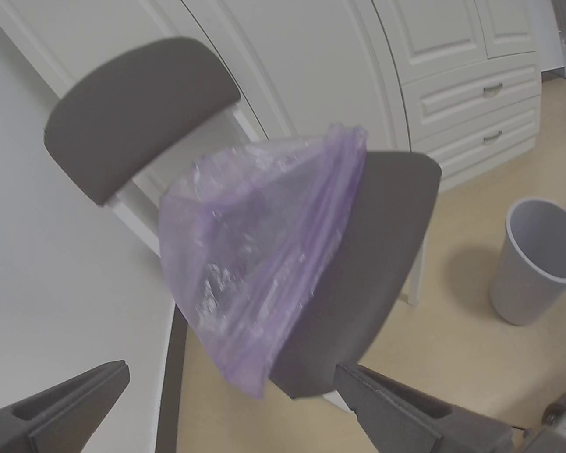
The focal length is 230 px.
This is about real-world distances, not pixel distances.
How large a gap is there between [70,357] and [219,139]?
0.678 m

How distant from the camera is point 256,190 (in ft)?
1.032

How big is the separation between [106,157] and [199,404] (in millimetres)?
748

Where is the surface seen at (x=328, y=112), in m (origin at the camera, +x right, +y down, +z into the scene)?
(0.129, -0.299, 0.584)

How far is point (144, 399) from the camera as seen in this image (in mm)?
469

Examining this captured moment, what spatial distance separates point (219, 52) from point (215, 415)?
3.217 feet

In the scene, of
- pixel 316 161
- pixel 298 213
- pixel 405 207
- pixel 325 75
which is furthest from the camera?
pixel 325 75

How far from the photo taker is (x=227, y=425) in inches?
19.39

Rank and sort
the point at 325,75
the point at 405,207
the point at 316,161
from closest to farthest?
the point at 405,207
the point at 316,161
the point at 325,75

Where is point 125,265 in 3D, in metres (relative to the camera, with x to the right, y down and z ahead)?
(-0.540, 0.126, 0.654)

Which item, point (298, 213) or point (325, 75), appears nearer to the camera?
point (298, 213)

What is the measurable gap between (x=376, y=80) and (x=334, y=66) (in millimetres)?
122

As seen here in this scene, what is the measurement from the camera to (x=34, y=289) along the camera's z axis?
31.6 cm

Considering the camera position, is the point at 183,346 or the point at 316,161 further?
the point at 183,346

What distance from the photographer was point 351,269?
24.2cm

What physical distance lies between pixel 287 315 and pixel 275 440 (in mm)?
528

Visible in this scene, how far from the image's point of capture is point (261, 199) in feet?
0.983

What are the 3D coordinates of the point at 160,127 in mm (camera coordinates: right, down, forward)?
(-209, -185, 355)

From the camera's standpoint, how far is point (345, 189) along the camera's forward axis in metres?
0.287

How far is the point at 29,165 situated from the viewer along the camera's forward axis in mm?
396

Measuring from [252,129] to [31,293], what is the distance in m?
0.667

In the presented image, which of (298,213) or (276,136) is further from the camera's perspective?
(276,136)

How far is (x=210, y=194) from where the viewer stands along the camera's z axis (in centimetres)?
29.0
